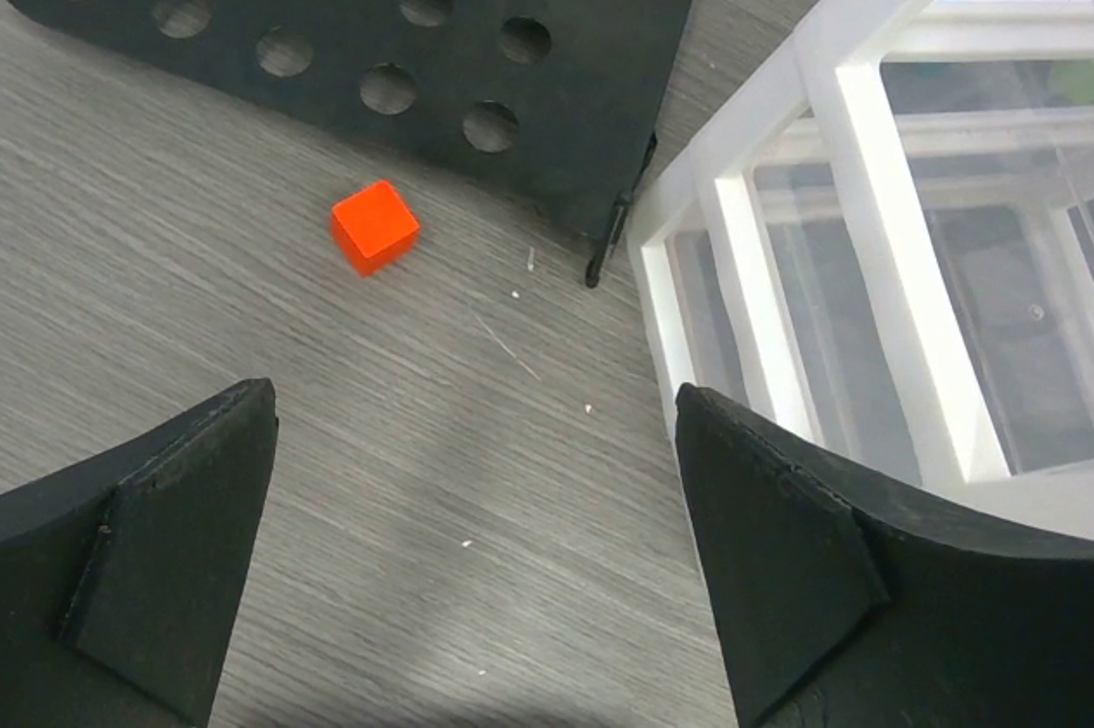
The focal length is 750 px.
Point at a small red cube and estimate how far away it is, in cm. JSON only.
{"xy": [374, 225], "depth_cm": 28.2}
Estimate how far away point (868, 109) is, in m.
0.193
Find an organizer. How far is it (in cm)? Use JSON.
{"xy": [861, 244], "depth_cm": 19.1}
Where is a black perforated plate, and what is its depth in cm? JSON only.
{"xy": [359, 19], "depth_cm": 30.6}
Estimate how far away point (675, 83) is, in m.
0.356
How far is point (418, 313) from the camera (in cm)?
30.1
